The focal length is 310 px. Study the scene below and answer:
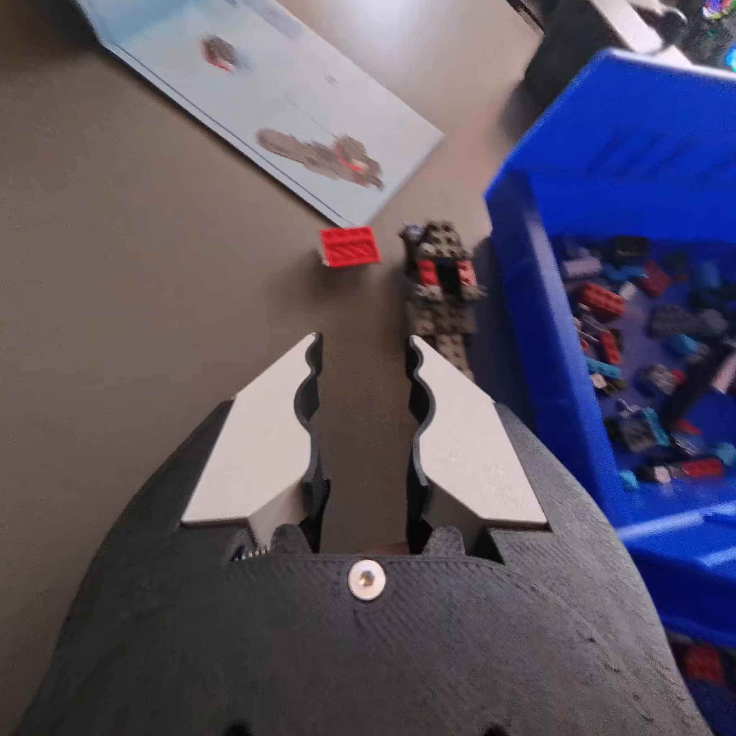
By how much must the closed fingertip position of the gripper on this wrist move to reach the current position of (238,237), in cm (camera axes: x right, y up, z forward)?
(-7.7, 6.4, 3.4)

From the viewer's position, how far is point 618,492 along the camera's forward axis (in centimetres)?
13.9

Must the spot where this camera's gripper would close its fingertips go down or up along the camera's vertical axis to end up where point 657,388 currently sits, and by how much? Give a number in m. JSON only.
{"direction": "down", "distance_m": 0.029}

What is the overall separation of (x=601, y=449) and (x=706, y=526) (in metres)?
0.054

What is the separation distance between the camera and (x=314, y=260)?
19.4 centimetres

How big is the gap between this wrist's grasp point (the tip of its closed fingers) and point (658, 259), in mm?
275

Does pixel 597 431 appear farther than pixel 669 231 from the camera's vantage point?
No

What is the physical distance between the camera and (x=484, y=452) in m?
0.079

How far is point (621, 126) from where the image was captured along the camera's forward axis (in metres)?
0.164

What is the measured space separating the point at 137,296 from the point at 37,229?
6.2 cm

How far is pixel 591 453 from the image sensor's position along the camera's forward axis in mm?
142

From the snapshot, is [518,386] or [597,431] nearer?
[597,431]

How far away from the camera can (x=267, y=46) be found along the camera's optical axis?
0.225 metres

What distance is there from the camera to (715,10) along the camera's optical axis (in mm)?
1556

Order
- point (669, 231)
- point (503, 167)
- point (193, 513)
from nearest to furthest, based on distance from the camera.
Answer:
point (193, 513), point (503, 167), point (669, 231)

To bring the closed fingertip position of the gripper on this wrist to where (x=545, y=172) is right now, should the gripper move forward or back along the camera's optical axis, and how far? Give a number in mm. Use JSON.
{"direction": "forward", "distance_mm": 32}

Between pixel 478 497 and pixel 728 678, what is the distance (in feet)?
0.863

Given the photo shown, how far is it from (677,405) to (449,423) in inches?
8.95

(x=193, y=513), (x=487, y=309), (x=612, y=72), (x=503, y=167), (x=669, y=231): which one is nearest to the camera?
(x=193, y=513)

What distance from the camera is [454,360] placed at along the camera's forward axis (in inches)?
7.06

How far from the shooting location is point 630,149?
0.177m

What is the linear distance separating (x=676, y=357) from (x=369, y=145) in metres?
0.278

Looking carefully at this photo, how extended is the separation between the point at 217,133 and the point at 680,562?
319mm

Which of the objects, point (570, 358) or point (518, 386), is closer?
point (570, 358)

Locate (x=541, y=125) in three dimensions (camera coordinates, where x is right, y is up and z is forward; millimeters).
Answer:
(89, 124, 159)

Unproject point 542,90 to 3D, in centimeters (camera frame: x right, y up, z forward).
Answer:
(15.1, 24.0, 26.6)

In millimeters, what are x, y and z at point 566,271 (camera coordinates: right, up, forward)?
(142, 69, 221)
